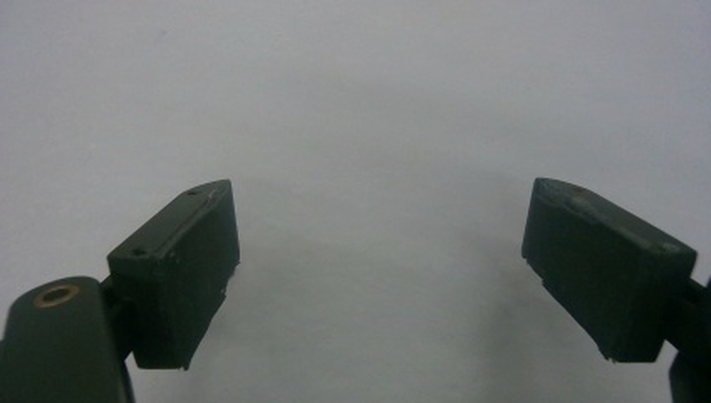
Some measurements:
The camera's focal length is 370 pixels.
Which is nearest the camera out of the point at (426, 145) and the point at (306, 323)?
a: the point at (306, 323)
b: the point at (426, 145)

a

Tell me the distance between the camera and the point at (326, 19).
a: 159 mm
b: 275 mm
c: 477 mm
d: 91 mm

a

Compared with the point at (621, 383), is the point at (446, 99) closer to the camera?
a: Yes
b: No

b

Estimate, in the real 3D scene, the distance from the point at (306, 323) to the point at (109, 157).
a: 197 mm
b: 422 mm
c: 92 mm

c

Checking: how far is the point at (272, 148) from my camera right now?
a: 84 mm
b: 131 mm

b

